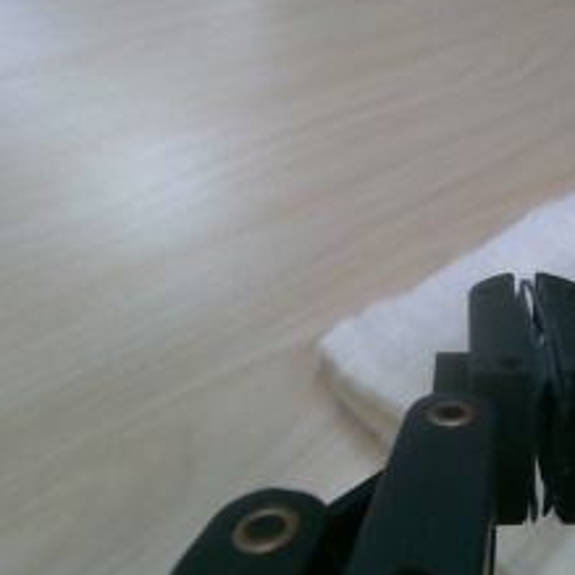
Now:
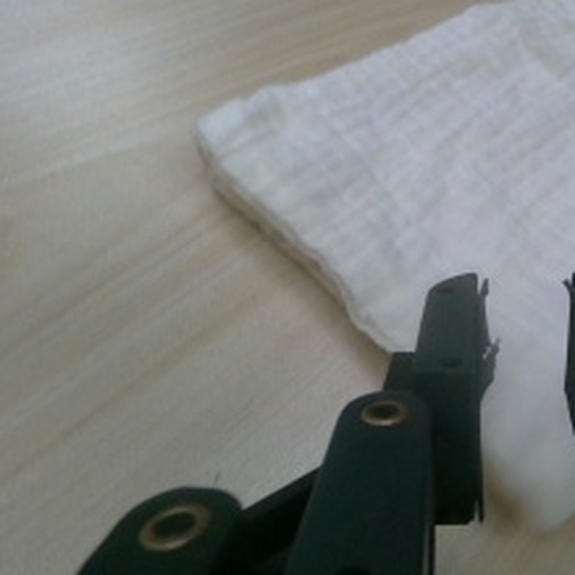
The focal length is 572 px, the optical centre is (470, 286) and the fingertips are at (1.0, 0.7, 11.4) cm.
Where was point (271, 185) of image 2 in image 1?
[382, 377]
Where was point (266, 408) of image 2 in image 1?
out of view
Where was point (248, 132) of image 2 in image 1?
[359, 339]
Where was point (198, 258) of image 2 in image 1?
[329, 470]
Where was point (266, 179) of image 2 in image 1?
[378, 373]
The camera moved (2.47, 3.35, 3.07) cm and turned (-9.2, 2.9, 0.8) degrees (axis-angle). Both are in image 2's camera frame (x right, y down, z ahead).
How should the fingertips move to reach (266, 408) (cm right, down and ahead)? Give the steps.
In image 1: out of view, so can't triangulate
Estimated depth ≈ 13.4 cm
Right of the camera = (x - centre x) · depth / focal length = (266 - 470) · 13.4 / 572 = -4.8 cm
Down from the camera = (y - centre y) · depth / focal length = (408 - 286) · 13.4 / 572 = 2.9 cm
From the fingertips = (right, down, depth) - fingertips = (-4.8, 2.9, 13.4) - (1.0, 0.7, 11.4) = (-5.8, 2.2, 2.0) cm
Would the fingertips close on that exact spot? no
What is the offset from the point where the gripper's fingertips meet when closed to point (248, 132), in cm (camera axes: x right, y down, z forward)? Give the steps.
In image 1: (359, 339)
Lens distortion: small
Corrected for the turn = (359, 339) rotated by (9.2, -2.9, -0.8) degrees = (329, 249)
Disparity in y = 249 - 132 = 117 px
Pixels from centre = 249 - 286 = -37 px
Depth = (focal length · move down - pixels from centre · move ahead) / disparity = (572 · 3.35 - (-37) · 3.07) / 117 = (1916.2 - (-113.59)) / 117 = 2029.79 / 117 = 17.3 cm
Right of the camera = (x - centre x) · depth / focal length = (248 - 470) · 17.3 / 572 = -6.7 cm
Down from the camera = (y - centre y) · depth / focal length = (132 - 286) · 17.3 / 572 = -4.7 cm
From the fingertips = (right, down, depth) - fingertips = (-6.7, -4.7, 17.3) - (1.0, 0.7, 11.4) = (-7.7, -5.4, 5.9) cm
Would the fingertips close on that exact spot? no
